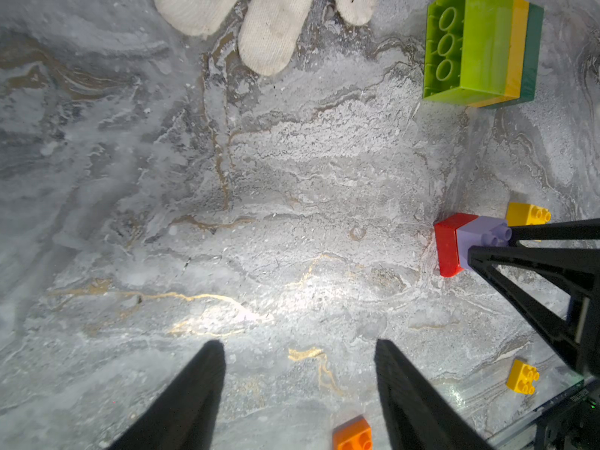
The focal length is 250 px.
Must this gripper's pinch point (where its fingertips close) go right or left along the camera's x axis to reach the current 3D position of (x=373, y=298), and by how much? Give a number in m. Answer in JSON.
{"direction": "right", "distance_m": 0.059}

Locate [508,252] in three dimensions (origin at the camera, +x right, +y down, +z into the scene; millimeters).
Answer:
(152, 18, 183)

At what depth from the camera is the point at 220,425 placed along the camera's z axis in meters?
0.171

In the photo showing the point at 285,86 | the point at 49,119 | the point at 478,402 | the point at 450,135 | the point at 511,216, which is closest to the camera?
the point at 49,119

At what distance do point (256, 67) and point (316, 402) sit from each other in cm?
22.3

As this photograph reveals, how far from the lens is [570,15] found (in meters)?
0.249

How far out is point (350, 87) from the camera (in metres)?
0.168

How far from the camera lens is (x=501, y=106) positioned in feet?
0.720

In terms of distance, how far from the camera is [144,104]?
12.6cm

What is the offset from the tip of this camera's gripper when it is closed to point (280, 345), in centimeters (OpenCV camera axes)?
(-1.4, 3.2, 8.1)

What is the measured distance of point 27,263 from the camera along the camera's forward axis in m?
0.120

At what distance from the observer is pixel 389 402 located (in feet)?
0.284

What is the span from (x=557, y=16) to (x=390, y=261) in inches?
11.46

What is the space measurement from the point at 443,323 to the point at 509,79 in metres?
0.200

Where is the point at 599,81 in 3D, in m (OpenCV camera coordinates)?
(0.353, -0.159, 0.287)

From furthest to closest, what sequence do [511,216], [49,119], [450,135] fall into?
[511,216] > [450,135] > [49,119]

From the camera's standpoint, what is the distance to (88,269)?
129mm

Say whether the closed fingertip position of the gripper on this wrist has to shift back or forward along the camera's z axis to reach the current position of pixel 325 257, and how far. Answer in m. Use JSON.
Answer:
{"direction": "forward", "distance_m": 0.084}

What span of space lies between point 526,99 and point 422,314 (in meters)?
0.186

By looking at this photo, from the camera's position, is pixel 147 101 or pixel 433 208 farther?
pixel 433 208

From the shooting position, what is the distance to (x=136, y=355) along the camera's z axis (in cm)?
14.4

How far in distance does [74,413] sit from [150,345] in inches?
1.78

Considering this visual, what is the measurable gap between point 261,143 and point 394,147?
4.07 inches

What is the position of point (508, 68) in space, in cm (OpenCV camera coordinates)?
(15.6, -11.0, 18.2)

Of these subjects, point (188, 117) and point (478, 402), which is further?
point (478, 402)

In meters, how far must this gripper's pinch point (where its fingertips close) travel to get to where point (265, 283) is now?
0.074

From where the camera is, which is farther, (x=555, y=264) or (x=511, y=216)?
(x=511, y=216)
